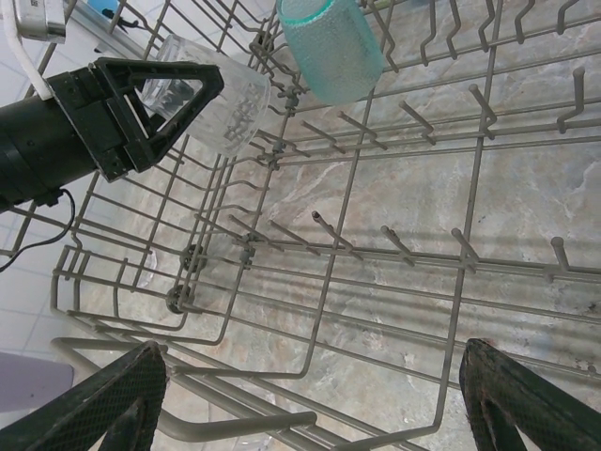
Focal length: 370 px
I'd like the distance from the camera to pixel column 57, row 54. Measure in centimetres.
65 centimeters
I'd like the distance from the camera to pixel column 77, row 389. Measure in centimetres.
7 centimeters
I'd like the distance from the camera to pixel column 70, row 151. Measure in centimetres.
23 centimeters
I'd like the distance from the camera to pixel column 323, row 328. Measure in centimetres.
34 centimeters
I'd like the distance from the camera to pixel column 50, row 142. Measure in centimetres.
22 centimeters
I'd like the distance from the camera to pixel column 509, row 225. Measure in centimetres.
28 centimeters
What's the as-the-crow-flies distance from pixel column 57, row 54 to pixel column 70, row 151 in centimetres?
58 centimeters
